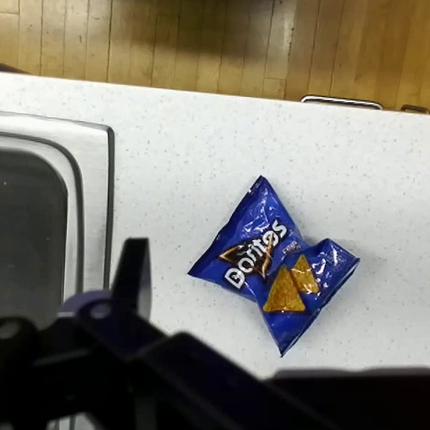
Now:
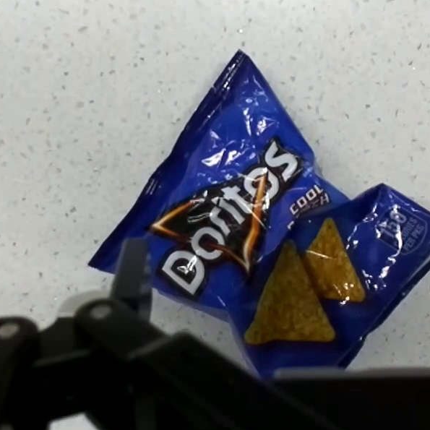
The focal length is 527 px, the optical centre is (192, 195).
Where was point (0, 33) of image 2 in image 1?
[147, 164]
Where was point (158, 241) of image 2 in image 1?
[222, 263]
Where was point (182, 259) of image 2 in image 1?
[234, 272]
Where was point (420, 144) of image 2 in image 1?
[355, 214]
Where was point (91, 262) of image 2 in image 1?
[188, 272]
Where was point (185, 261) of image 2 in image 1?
[235, 273]
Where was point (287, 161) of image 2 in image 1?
[282, 228]
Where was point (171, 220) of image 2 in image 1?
[228, 254]
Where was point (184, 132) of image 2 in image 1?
[235, 211]
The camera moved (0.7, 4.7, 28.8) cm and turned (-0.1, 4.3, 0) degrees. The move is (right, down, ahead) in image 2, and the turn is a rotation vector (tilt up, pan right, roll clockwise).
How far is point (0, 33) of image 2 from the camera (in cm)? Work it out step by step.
Match in image 1: (147, 164)
Lens distortion: small
Without the rotation = (147, 164) rotated by (0.1, -4.3, 0) degrees = (107, 163)
Parallax in y = 163 - 33 = 130 px
Pixels from centre = 163 - 195 = -32 px
Depth = (focal length * move down - pixels from centre * move ahead) / parallax = (527 * 4.7 - (-32) * 28.8) / 130 = (2476.9 - (-921.6)) / 130 = 3398.5 / 130 = 26.1 cm
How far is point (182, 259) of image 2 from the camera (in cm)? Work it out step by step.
Match in image 1: (234, 272)
Lens distortion: small
Without the rotation = (234, 272) rotated by (0.1, -4.3, 0) degrees = (194, 271)
Parallax in x = 194 - 182 = 12 px
Pixels from centre = 194 - 192 = 2 px
Depth = (focal length * move right - pixels from centre * move ahead) / parallax = (527 * 0.7 - 2 * 28.8) / 12 = (368.9 - 57.6) / 12 = 311.3 / 12 = 25.9 cm
